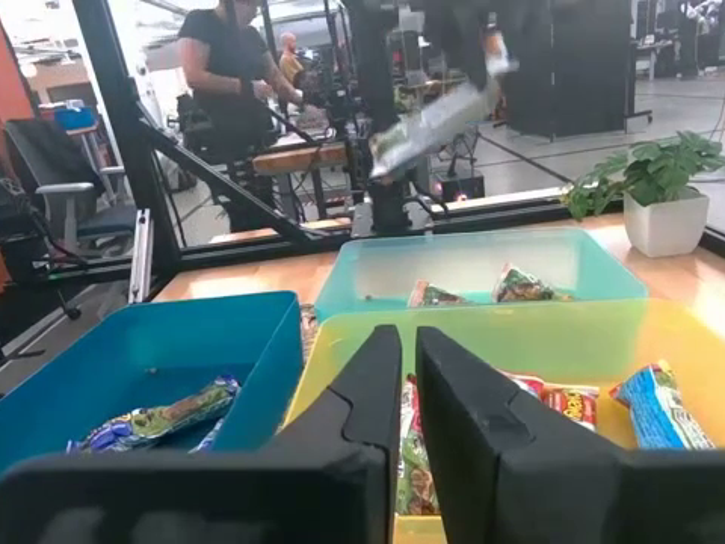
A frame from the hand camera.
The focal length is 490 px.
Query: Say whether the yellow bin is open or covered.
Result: The yellow bin is open at the top, with no lid on it.
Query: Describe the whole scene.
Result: A dark two-fingered gripper hangs over a wooden table holding several plastic bins with colourful snack packets in them. Behind the table's black frame is a busy workshop or lab, with people, office furniture and equipment. Something pale is blurred near the top of the view.
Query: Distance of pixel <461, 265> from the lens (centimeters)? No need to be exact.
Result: Maybe 54 cm.
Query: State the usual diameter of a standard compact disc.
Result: A standard compact disc is 12 centimetres across.
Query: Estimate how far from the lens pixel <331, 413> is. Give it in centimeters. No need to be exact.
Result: I'd estimate 7 cm.
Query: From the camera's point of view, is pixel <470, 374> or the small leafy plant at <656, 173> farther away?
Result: The small leafy plant at <656, 173>, it's more distant.
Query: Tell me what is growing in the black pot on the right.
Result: The pot on the right is white, not black, and it holds a green leafy plant.
